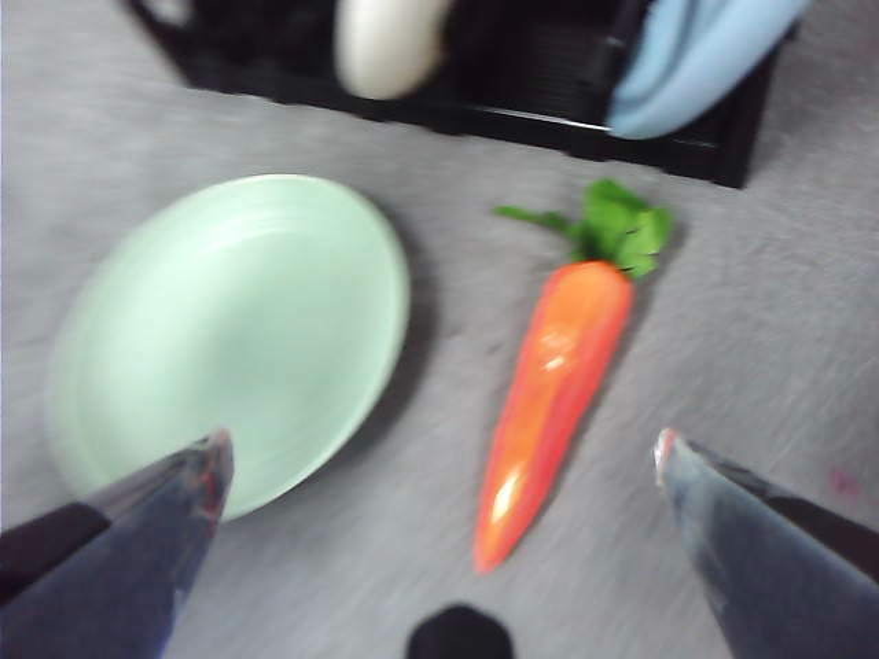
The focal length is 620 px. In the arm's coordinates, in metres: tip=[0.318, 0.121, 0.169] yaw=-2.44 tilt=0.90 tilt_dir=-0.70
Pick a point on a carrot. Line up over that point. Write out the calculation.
Carrot: at (578, 321)
Spot straight below the gripper: (521, 561)
Gap right in the picture ~ 0.034 m
Gap up in the picture ~ 0.091 m
Picture right, in the arm's axes = (cos(yaw), sin(yaw)) = (cos(-2.44), sin(-2.44)) = (-0.764, -0.645)
Picture up, in the arm's axes = (-sin(yaw), cos(yaw)) = (0.645, -0.764)
Move = gap right * picture right + gap up * picture up = 0.034 * (-0.764, -0.645) + 0.091 * (0.645, -0.764) = (0.033, -0.091) m
New position = tip + move = (0.318, 0.121) + (0.033, -0.091) = (0.351, 0.030) m
Length of the move = sqrt(0.033**2 + (-0.091)**2) = 0.097 m
Lined up already (within 0.02 m)? 0.097 >= 0.02, so no
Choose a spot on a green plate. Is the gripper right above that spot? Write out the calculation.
Green plate: at (249, 315)
Spot straight below the gripper: (521, 561)
Gap right in the picture ~ -0.151 m
Gap up in the picture ~ 0.138 m
Picture right, in the arm's axes = (cos(yaw), sin(yaw)) = (cos(-2.44), sin(-2.44)) = (-0.764, -0.645)
Picture up, in the arm's axes = (-sin(yaw), cos(yaw)) = (0.645, -0.764)
Move = gap right * picture right + gap up * picture up = -0.151 * (-0.764, -0.645) + 0.138 * (0.645, -0.764) = (0.204, -0.008) m
New position = tip + move = (0.318, 0.121) + (0.204, -0.008) = (0.522, 0.113) m
Length of the move = sqrt(0.204**2 + (-0.008)**2) = 0.204 m
Lined up (within 0.02 m)? 0.204 >= 0.02, so no
